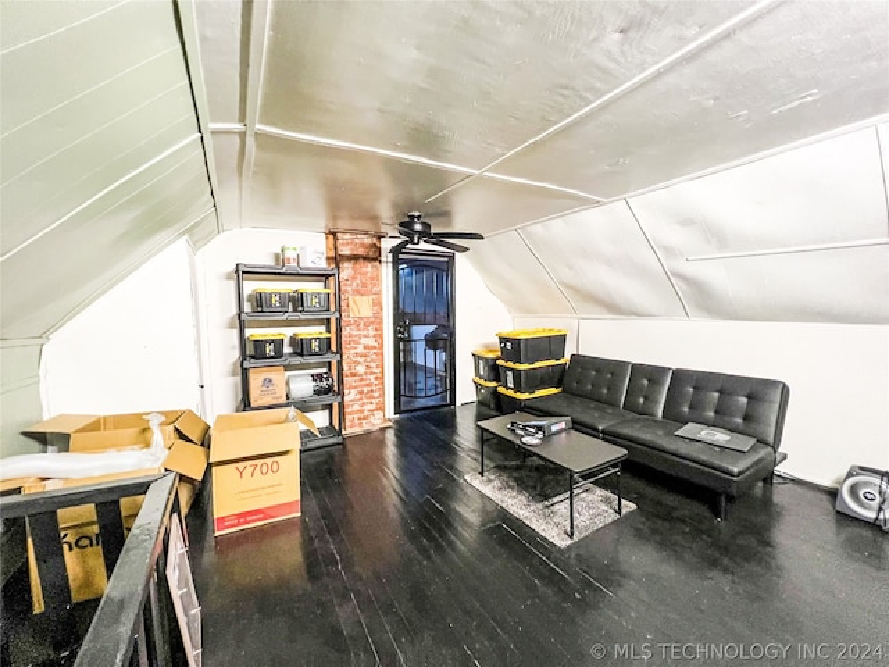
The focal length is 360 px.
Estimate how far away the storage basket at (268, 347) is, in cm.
338.7
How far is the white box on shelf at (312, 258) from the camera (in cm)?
362.1
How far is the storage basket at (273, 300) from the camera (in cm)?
339.3
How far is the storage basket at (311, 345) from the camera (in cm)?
362.7
